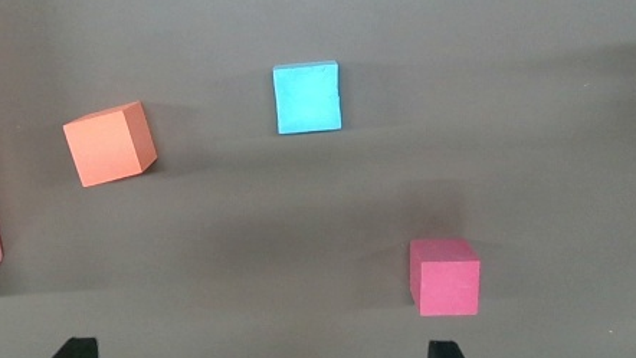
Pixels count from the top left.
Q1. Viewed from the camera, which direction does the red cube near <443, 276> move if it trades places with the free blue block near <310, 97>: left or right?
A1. Left.

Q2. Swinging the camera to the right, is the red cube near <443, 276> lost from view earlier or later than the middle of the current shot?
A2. Later.

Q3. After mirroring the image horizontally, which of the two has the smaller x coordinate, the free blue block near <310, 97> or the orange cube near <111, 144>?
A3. The free blue block.

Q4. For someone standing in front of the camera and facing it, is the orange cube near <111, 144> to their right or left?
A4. Right.

